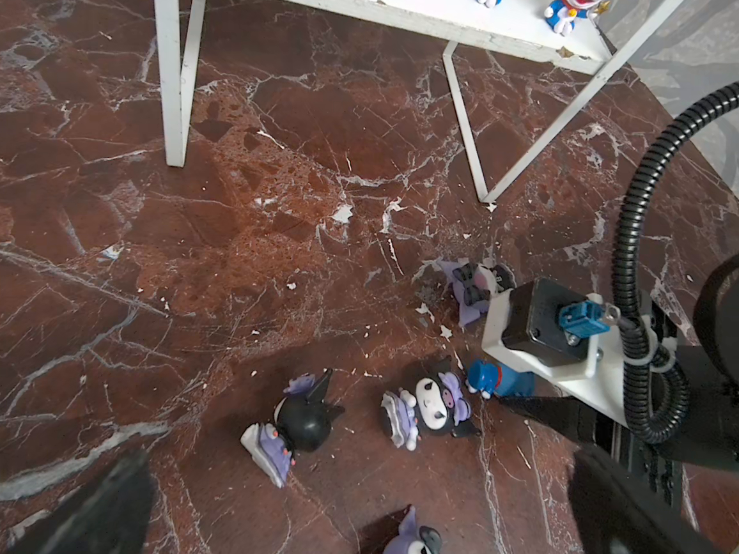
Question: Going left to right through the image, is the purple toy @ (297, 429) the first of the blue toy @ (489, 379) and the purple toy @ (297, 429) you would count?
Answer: yes

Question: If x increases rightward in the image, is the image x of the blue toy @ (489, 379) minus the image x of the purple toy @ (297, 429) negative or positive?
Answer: positive

